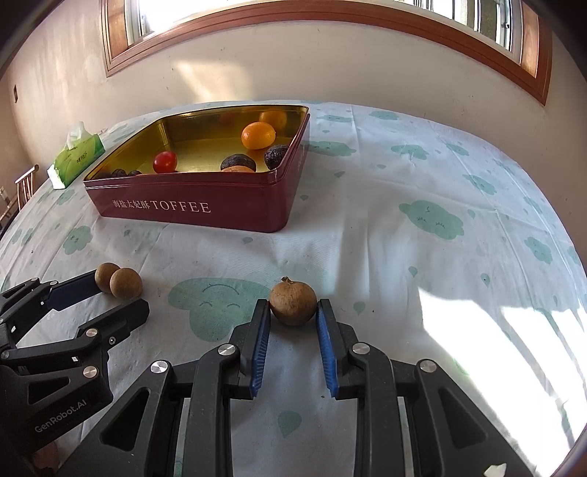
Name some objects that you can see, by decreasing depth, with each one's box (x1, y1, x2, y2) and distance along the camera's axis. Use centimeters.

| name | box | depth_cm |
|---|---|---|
| orange citrus fruit | [259, 110, 287, 131] | 25.8 |
| orange citrus fruit | [241, 121, 276, 150] | 24.0 |
| red cherry tomato | [153, 151, 177, 174] | 21.7 |
| dark wrinkled fruit | [264, 145, 288, 170] | 19.7 |
| dark wrinkled fruit | [220, 154, 256, 172] | 18.6 |
| dark red metal tin | [84, 105, 310, 232] | 15.2 |

